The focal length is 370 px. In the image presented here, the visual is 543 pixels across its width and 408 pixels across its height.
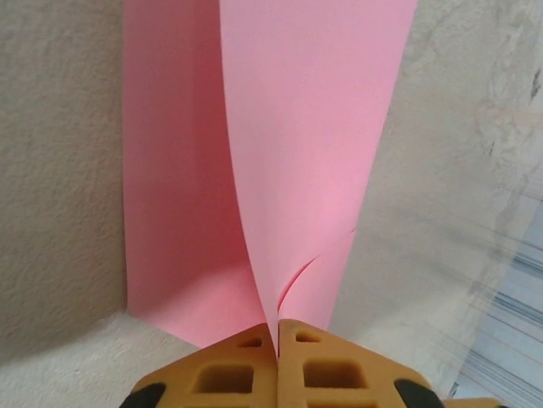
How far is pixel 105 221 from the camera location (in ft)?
0.259

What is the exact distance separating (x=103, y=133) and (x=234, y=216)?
0.042m

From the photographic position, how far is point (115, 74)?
0.069m

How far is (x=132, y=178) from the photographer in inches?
3.12

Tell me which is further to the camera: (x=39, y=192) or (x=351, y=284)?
(x=351, y=284)

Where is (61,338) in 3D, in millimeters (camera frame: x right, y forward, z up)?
(-47, 82, -30)

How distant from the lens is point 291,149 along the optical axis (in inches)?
4.45

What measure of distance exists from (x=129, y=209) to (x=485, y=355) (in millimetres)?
724

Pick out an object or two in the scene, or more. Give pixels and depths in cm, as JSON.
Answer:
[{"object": "worktop", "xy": [41, 168], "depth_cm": 6.6}, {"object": "sheet", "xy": [306, 120], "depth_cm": 11.3}]

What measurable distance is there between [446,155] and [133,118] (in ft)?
0.588

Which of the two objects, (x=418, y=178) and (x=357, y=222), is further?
(x=418, y=178)

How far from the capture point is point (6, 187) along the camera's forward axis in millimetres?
64

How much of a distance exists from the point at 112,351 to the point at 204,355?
3.4 centimetres

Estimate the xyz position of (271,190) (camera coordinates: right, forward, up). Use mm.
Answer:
(0, 113, 4)

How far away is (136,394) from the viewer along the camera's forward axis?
0.200ft

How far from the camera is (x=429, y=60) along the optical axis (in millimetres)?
151

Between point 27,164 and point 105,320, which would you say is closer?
point 27,164

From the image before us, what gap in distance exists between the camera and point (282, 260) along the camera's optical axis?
13.1 centimetres
